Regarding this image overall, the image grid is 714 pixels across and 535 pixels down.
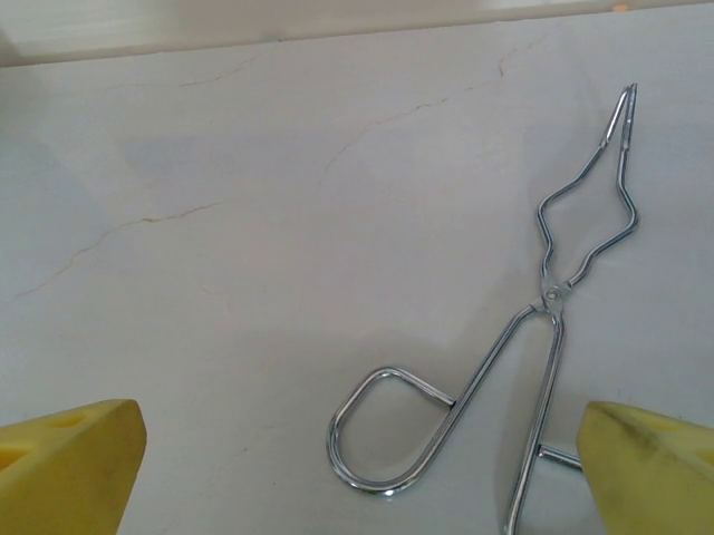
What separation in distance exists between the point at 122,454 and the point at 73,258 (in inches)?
8.32

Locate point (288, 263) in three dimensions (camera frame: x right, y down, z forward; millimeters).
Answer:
(-34, -2, 223)

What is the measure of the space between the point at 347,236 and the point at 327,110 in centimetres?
12.6

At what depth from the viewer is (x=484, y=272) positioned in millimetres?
198

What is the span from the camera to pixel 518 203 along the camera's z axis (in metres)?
0.220

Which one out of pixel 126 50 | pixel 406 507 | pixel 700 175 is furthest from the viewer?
pixel 126 50

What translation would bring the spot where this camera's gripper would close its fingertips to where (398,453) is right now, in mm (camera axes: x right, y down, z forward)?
(14, 32, 61)

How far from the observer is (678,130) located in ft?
0.762

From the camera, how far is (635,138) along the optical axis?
0.768 ft

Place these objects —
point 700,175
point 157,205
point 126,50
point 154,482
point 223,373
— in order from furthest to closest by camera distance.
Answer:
point 126,50 > point 157,205 > point 700,175 > point 223,373 > point 154,482

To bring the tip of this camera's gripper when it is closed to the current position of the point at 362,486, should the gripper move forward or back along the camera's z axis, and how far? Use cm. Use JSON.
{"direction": "forward", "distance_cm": 5.6}

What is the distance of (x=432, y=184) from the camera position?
24.1 cm

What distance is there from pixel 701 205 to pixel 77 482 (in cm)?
25.0

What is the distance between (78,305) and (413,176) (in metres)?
0.194

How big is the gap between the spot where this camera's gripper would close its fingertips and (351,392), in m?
0.081

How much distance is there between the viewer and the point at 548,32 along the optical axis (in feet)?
1.057

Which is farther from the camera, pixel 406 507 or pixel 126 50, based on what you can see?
pixel 126 50

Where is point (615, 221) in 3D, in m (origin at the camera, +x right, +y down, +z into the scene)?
(0.120, -0.021, 0.201)

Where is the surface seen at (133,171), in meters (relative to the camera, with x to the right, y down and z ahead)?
(-0.155, -0.068, 0.305)

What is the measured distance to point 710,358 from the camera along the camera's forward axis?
6.16 inches

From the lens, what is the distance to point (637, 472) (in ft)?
0.249

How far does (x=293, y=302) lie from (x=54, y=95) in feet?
1.246

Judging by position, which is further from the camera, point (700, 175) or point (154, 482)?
point (700, 175)

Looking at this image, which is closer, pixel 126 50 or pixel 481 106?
pixel 481 106

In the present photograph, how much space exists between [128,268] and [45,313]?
48 millimetres

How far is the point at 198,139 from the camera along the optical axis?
31.5 centimetres

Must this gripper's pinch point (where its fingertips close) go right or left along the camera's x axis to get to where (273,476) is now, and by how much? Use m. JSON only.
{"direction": "left", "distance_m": 0.031}
